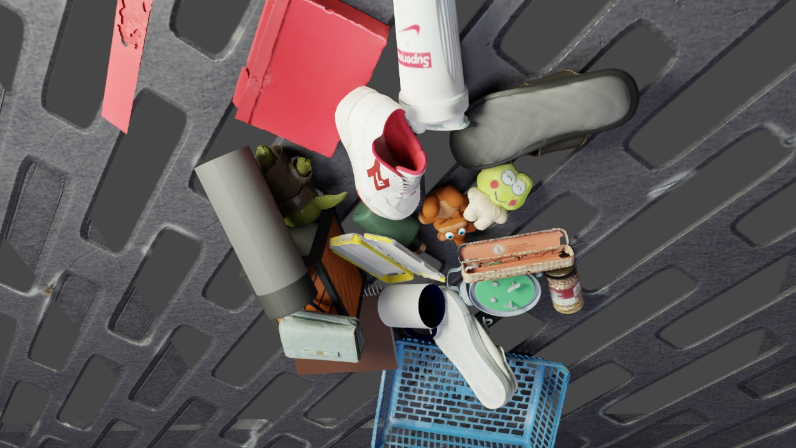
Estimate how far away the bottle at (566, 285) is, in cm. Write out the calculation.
Edge pixels: (559, 268), (570, 314)
True size across the line of sight ~ 8.3 cm
Size in the image = sqrt((570 - 559)**2 + (314 - 268)**2) = 47 px
Focal length ~ 570 px
Distance from the camera = focal length * true size / size in the image = 570 * 8.3 / 47 = 100.7 cm
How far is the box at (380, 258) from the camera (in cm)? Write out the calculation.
Edge pixels: (330, 239), (444, 280)
True size across the line of sight ~ 20.5 cm
Size in the image = sqrt((444 - 330)**2 + (280 - 239)**2) = 121 px
Distance from the camera = focal length * true size / size in the image = 570 * 20.5 / 121 = 96.6 cm
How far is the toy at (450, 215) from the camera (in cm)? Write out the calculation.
Edge pixels: (424, 199), (466, 240)
True size across the line of sight ~ 9.6 cm
Size in the image = sqrt((466 - 424)**2 + (240 - 199)**2) = 59 px
Distance from the camera = focal length * true size / size in the image = 570 * 9.6 / 59 = 92.7 cm
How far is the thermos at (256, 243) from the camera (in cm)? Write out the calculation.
Edge pixels: (221, 156), (295, 312)
True size across the line of sight ~ 25.1 cm
Size in the image = sqrt((295 - 221)**2 + (312 - 156)**2) = 173 px
Distance from the camera = focal length * true size / size in the image = 570 * 25.1 / 173 = 82.7 cm
